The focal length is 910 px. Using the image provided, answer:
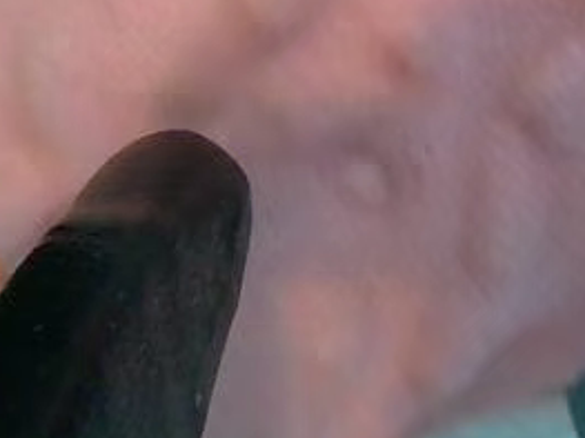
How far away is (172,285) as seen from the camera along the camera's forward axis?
0.084 m

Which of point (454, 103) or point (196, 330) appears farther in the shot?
point (454, 103)

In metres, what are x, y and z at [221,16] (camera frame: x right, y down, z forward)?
(-0.008, -0.024, 0.110)

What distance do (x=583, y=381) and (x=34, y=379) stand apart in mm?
132

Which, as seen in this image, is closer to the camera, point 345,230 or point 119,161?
point 119,161

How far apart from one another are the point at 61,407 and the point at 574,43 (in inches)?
2.89

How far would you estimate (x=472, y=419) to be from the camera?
0.561 feet

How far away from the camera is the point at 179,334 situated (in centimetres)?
8.5

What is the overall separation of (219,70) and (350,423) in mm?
70

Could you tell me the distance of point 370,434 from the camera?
0.512ft

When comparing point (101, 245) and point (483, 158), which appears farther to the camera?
point (483, 158)

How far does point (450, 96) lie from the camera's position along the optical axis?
11.2 cm

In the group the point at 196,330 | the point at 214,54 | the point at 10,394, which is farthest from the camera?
the point at 214,54

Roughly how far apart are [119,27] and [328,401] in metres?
0.070

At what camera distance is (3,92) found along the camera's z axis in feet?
0.409

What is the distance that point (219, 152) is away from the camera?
0.099 m

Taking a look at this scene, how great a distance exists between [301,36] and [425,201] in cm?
2.9

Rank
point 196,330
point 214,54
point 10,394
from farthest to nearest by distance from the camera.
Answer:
point 214,54 > point 196,330 > point 10,394

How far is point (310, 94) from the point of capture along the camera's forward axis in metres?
0.112

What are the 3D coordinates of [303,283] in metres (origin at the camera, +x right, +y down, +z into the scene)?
(0.002, 0.009, 0.131)

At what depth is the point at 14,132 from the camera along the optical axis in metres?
0.125

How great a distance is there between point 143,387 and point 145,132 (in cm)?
4.6

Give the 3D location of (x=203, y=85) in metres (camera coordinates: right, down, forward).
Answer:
(-0.010, -0.016, 0.113)
